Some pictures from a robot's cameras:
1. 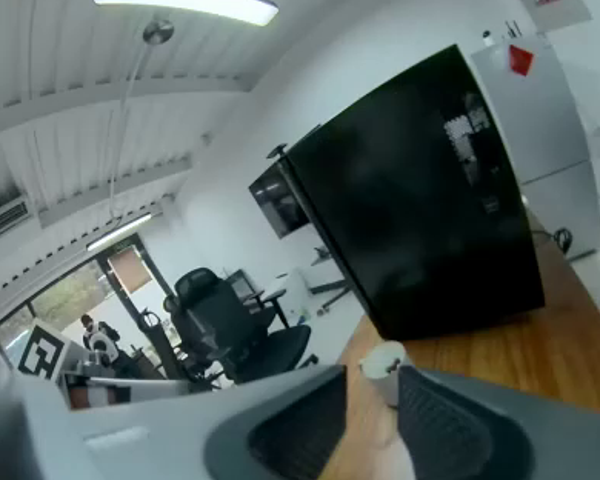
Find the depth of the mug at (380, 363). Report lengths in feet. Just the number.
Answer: 1.1
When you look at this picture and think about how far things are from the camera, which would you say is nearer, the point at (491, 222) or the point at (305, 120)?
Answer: point at (491, 222)
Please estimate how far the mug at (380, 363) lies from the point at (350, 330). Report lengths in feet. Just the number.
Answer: 5.7
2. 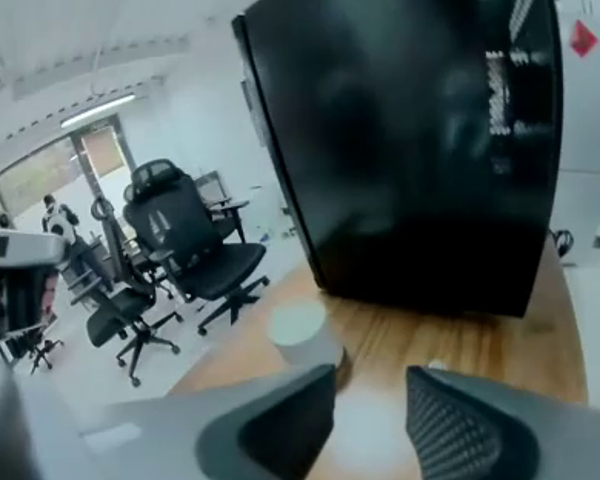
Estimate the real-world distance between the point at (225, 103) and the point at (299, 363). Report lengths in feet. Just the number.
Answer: 11.5
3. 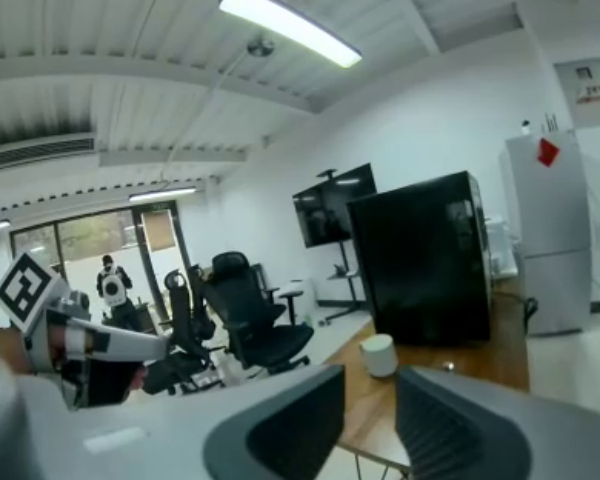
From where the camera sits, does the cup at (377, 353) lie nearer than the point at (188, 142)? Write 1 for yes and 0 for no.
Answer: 1
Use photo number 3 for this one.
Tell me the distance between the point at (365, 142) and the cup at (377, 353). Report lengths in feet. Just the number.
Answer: 8.1
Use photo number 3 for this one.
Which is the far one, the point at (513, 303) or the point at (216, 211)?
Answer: point at (216, 211)
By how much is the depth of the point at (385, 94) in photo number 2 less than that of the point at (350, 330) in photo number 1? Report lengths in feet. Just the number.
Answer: 5.7
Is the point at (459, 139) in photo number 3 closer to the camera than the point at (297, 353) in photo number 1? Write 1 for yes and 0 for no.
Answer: 0
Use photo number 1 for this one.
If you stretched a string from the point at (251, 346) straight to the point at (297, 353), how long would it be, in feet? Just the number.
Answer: 1.7
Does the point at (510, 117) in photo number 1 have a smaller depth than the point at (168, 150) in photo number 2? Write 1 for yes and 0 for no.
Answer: 1
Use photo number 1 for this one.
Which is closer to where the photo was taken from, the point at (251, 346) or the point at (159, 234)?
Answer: point at (251, 346)
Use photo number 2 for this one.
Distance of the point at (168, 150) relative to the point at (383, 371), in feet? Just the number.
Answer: 17.6
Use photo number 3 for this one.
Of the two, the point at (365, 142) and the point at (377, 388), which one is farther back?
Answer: point at (365, 142)
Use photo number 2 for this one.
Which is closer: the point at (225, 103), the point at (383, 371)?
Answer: point at (383, 371)
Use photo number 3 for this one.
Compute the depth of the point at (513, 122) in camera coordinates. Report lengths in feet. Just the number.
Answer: 4.3
